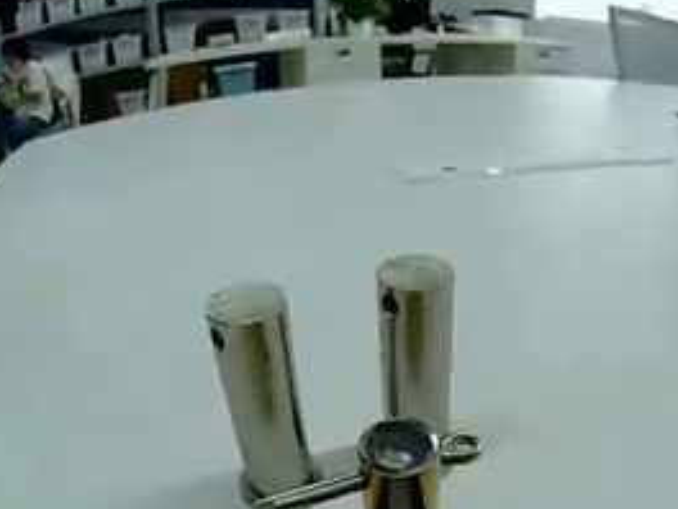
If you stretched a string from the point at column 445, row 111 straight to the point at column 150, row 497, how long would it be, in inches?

24.0 in

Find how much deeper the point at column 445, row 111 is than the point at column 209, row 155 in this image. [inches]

5.2 in

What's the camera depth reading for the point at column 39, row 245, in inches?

14.2 in

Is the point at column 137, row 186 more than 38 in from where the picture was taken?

nope

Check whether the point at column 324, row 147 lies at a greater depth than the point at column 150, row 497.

yep

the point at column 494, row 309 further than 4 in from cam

yep

